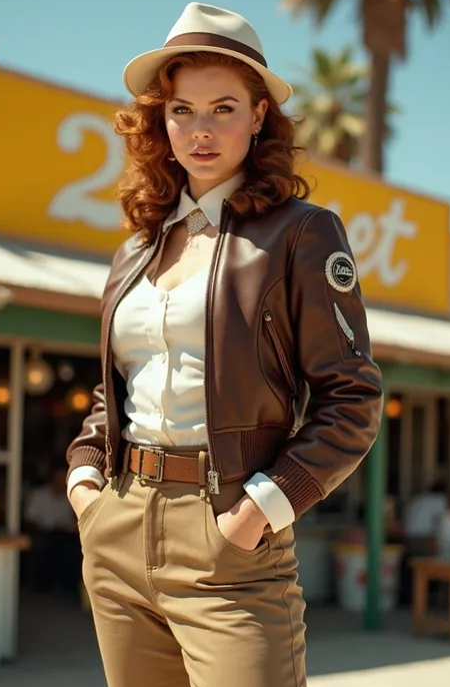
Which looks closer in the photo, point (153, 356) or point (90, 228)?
point (153, 356)

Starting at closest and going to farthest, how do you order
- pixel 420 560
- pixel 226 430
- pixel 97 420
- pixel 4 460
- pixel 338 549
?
pixel 226 430
pixel 97 420
pixel 4 460
pixel 420 560
pixel 338 549

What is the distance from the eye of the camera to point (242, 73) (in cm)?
217

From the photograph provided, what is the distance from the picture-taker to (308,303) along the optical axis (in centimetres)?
203

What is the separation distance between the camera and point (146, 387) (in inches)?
85.4

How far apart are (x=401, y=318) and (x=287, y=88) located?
31.6ft

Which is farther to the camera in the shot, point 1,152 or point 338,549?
point 338,549

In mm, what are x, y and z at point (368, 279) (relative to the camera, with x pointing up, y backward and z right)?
(734, -11820, 1657)

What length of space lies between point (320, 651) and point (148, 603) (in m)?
6.56

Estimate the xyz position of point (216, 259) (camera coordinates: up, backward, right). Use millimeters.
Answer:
(172, -2104, -18)

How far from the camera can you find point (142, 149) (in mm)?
2403

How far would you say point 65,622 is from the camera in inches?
372

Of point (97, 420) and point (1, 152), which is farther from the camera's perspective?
point (1, 152)

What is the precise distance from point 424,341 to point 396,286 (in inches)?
80.1

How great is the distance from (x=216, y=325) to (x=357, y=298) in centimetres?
30

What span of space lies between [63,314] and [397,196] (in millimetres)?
6215

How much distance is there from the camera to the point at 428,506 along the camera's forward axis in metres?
11.6

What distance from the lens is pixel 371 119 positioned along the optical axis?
20.5 metres

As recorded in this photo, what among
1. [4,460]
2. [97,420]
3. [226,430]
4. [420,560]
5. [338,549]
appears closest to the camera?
[226,430]

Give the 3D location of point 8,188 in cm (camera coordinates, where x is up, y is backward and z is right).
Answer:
(122, -806, -171)

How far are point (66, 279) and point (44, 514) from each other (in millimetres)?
5024

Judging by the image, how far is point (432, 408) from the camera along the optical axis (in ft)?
47.6

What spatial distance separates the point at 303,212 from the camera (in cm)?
210
